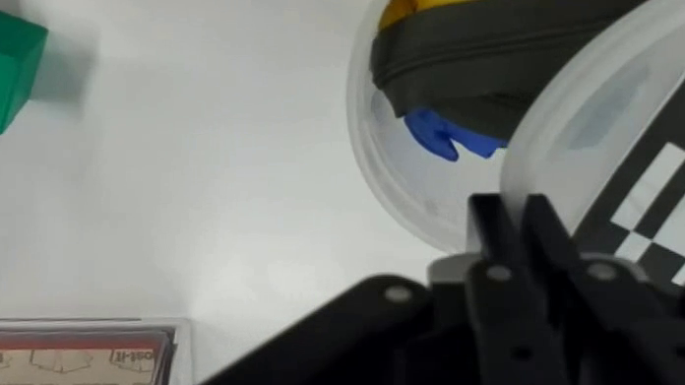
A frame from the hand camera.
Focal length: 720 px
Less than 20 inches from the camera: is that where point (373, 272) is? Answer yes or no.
Yes
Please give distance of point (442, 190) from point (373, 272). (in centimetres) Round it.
5 centimetres
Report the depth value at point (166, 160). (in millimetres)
285 millimetres
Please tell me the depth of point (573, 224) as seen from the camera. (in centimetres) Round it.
17 centimetres
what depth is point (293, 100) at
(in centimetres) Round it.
27 centimetres
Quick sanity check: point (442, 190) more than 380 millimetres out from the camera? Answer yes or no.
No
